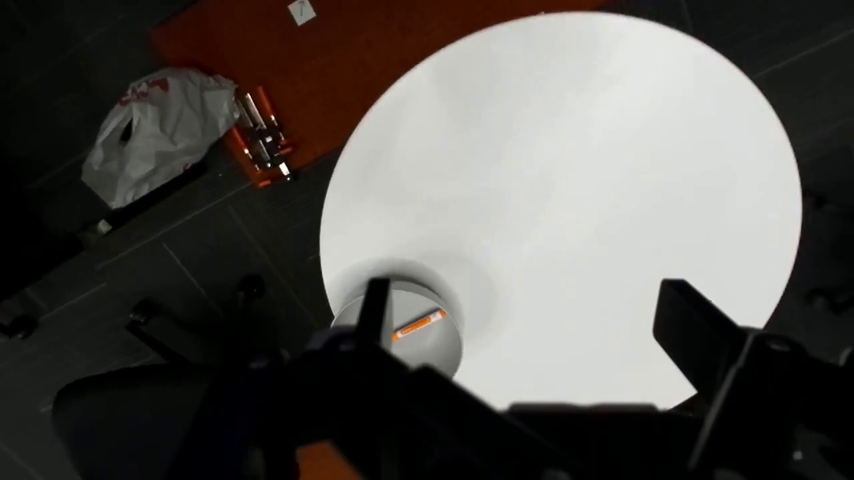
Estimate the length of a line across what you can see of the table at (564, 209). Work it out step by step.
Physical size ≈ 59.2 cm
Edges: (322, 211), (801, 209)
Apparent size = √((801 − 322)² + (211 − 209)²) = 479 px
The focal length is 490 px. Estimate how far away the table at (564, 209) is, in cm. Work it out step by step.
Depth = focal length × physical size / apparent size = 490 × 59.2 / 479 = 60.6 cm
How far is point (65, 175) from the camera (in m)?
1.44
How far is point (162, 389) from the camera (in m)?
1.30
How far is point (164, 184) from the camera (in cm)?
129.1
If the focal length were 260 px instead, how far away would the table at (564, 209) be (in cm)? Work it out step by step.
Depth = focal length × physical size / apparent size = 260 × 59.2 / 479 = 32.1 cm
